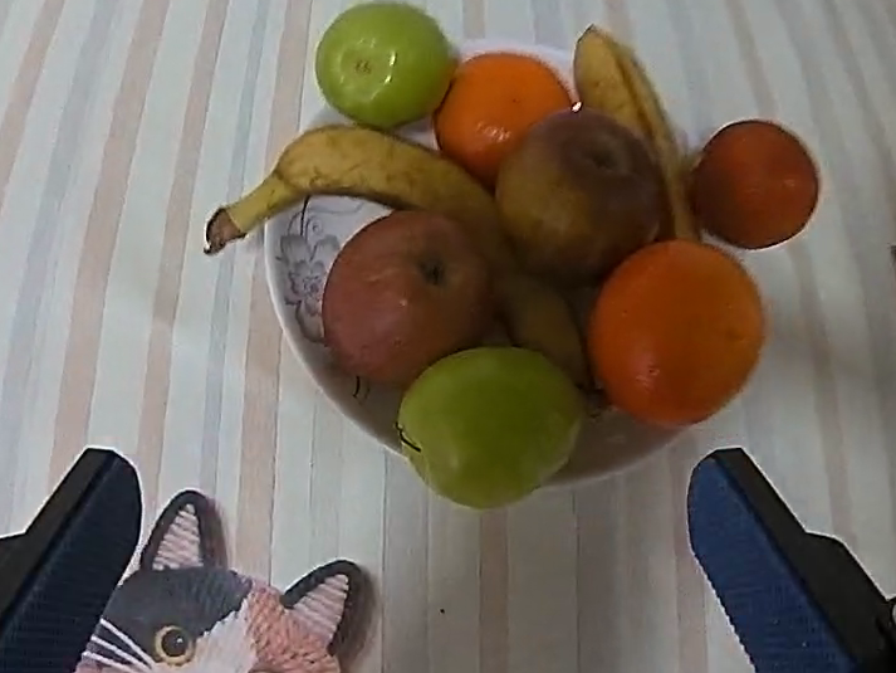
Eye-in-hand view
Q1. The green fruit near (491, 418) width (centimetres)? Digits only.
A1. 5.5

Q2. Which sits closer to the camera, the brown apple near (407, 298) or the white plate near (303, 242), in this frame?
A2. brown apple

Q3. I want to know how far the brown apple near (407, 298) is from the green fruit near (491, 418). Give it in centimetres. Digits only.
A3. 5.0

